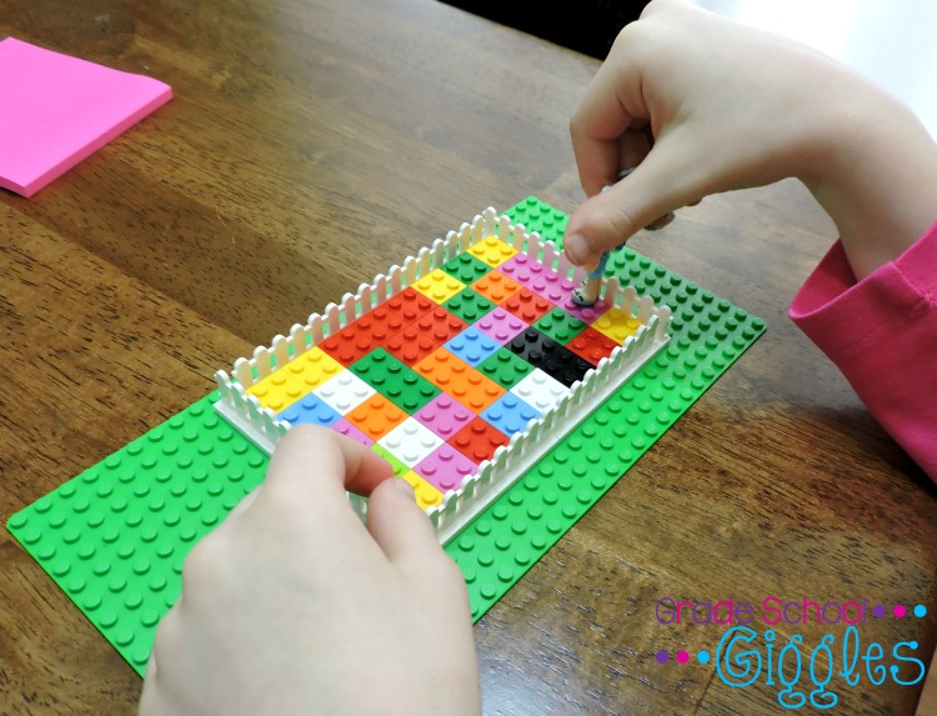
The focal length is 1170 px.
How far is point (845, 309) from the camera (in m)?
0.37
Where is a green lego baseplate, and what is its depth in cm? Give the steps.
Location: (220, 466)
Endpoints: (39, 560), (763, 329)
Size in pixels = √((763 - 39)² + (560 - 329)²) = 760 px
True size ≈ 22.7 cm
Depth = focal length × true size / size in pixels = 1170 × 22.7 / 760 = 34.9 cm
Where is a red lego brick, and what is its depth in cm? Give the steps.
Location: (394, 315)
Endpoints: (349, 328), (429, 299)
Size in pixels = √((429 - 349)² + (328 - 299)²) = 85 px
True size ≈ 2.9 cm
Depth = focal length × true size / size in pixels = 1170 × 2.9 / 85 = 39.9 cm
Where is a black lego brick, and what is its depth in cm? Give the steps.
Location: (550, 356)
Endpoints: (515, 338), (585, 374)
Size in pixels = √((585 - 515)² + (374 - 338)²) = 79 px
True size ≈ 2.7 cm
Depth = focal length × true size / size in pixels = 1170 × 2.7 / 79 = 40.0 cm
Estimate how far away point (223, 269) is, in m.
0.42
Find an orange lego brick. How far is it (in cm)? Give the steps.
Location: (459, 380)
Endpoints: (421, 360), (495, 400)
Size in pixels = √((495 - 421)² + (400 - 360)²) = 84 px
True size ≈ 2.8 cm
Depth = focal length × true size / size in pixels = 1170 × 2.8 / 84 = 39.0 cm
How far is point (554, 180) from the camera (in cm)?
47.0
